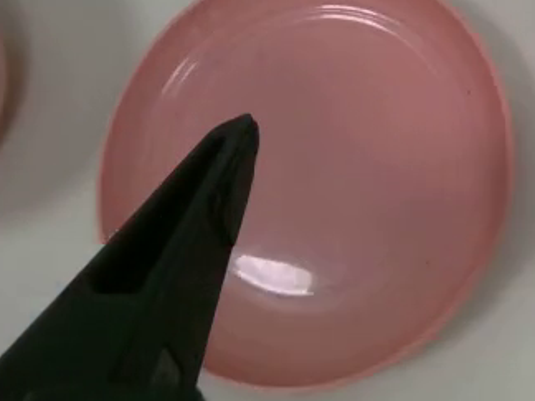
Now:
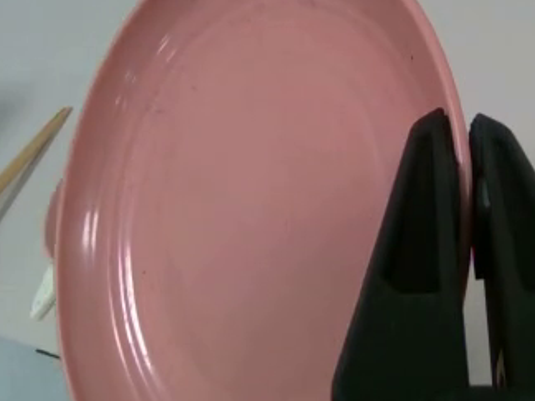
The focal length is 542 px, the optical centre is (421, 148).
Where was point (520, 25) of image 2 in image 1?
out of view
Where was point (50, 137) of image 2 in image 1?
out of view
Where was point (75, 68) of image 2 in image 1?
out of view
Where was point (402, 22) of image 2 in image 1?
moved
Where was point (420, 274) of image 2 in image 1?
on the gripper
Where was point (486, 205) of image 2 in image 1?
on the gripper
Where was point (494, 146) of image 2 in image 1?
on the gripper
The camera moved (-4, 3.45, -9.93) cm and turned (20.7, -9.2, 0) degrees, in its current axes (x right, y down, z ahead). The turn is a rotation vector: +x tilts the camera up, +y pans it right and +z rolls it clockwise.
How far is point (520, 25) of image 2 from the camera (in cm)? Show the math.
Match in image 1: out of view, so can't triangulate
Estimated depth ≈ 40.4 cm
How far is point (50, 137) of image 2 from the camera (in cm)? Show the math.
Match in image 1: out of view, so can't triangulate
Estimated depth ≈ 55.8 cm
